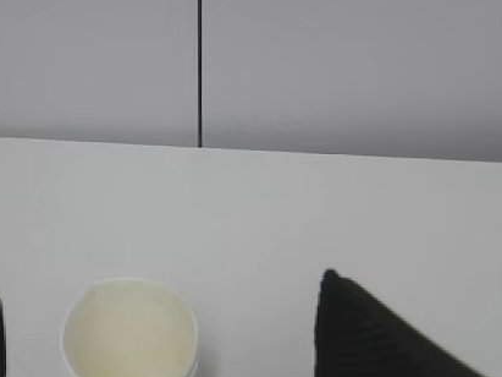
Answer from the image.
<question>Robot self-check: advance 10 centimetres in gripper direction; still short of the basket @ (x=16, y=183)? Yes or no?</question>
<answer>I can't spot any basket.</answer>
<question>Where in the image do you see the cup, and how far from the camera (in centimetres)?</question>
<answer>(x=132, y=376), 36 centimetres</answer>
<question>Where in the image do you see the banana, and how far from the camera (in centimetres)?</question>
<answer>This photo doesn't show any banana.</answer>
